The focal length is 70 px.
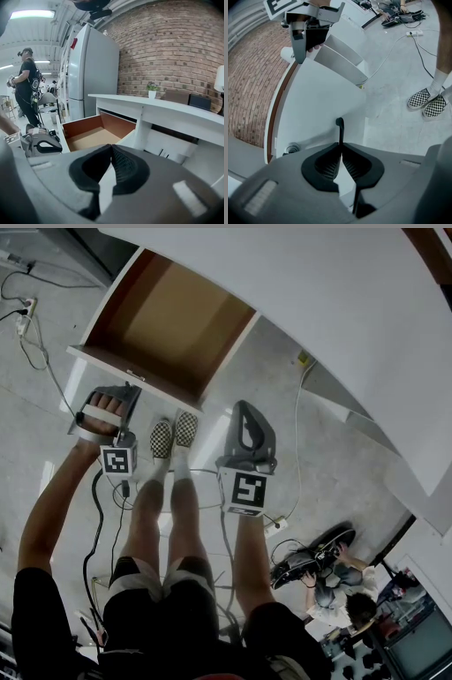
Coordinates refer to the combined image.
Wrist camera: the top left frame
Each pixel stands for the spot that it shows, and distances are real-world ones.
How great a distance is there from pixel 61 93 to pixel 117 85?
1533mm

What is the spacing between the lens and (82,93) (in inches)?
22.41

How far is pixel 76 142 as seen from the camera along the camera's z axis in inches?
12.81

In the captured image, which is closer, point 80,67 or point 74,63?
point 80,67

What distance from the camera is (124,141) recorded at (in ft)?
0.769

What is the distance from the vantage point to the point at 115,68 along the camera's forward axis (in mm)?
795

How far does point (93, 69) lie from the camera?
58.5cm

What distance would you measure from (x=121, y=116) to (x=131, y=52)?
0.932 meters

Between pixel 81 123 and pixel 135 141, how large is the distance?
32.8cm

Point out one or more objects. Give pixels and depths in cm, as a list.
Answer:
- open drawer (89, 131): 43.8 cm
- plant (151, 88): 53.0 cm

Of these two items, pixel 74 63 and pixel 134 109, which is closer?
pixel 134 109

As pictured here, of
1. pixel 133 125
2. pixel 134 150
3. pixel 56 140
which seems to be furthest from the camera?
pixel 133 125

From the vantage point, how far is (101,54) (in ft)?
1.932

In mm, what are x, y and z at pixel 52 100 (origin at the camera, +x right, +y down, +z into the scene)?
(-1439, -290, 1282)

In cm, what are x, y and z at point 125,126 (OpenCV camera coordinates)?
(7.2, 8.1, 35.0)

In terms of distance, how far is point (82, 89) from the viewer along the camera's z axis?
0.564 metres

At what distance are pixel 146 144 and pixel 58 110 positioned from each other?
1.792 metres

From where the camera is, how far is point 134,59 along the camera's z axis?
2.319ft
